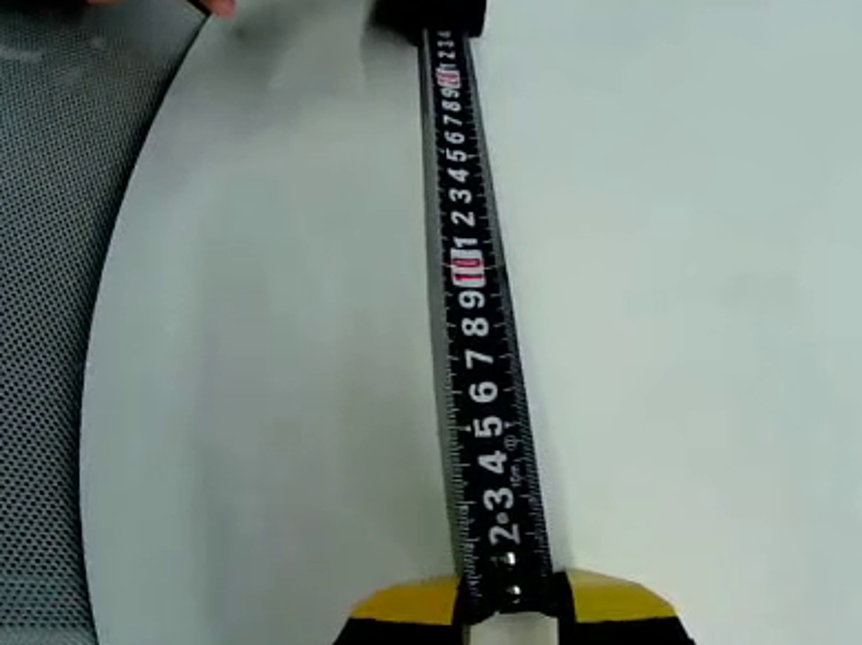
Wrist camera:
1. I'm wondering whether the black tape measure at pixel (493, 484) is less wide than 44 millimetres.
Yes
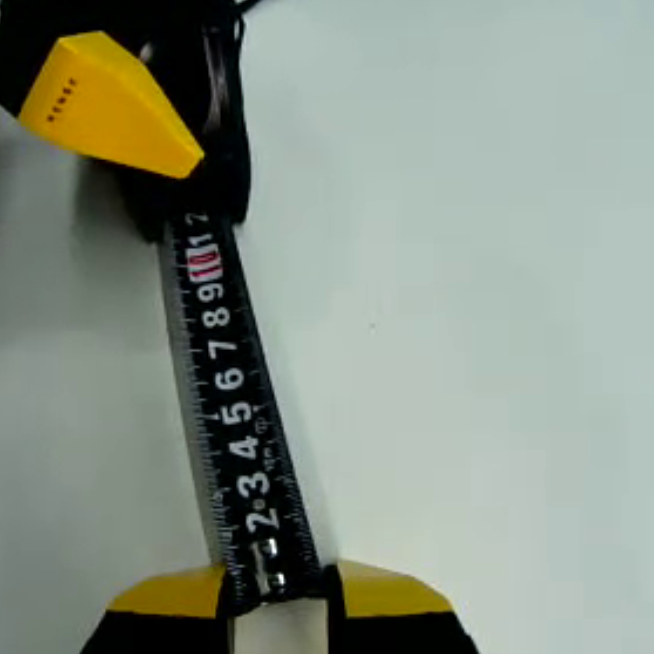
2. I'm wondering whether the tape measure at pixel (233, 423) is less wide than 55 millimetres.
Yes
